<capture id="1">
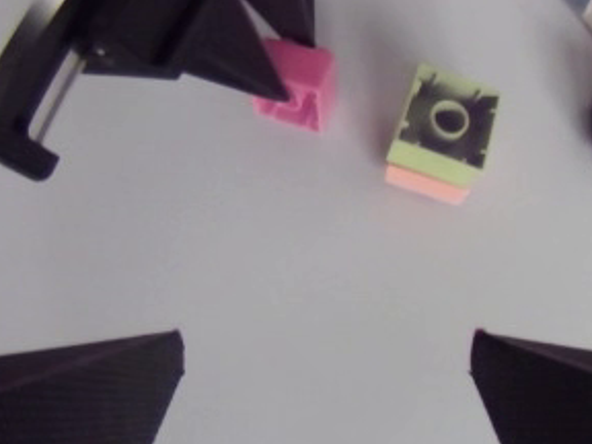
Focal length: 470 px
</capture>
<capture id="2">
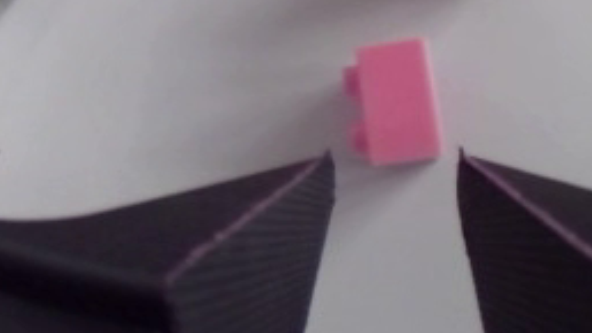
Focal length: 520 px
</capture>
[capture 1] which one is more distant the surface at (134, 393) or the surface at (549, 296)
In terms of distance to the camera, between the surface at (134, 393) and the surface at (549, 296) the larger belongs to the surface at (549, 296).
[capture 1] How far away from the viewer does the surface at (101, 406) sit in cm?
Relative to the camera, the surface at (101, 406) sits at a depth of 6.8 cm.
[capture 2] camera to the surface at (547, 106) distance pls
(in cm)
From the lens, the surface at (547, 106) is about 15.1 cm away.
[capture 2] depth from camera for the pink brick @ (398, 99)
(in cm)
Judging by eye, the pink brick @ (398, 99) is 13.2 cm from the camera.
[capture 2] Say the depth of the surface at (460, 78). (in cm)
The picture puts the surface at (460, 78) at a depth of 15.8 cm.
